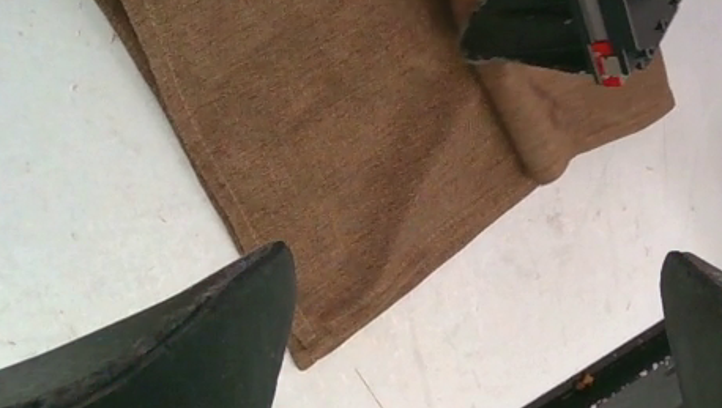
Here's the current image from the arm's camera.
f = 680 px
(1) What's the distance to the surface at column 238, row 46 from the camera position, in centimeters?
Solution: Approximately 29.1cm
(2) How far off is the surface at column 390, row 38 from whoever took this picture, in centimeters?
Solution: Approximately 32.4cm
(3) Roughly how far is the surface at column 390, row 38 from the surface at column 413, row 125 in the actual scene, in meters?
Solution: Approximately 0.043m
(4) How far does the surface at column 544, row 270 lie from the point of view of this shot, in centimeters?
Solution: Approximately 40.0cm
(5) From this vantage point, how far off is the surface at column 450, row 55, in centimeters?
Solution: Approximately 34.1cm
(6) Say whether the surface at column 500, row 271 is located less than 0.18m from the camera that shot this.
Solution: No
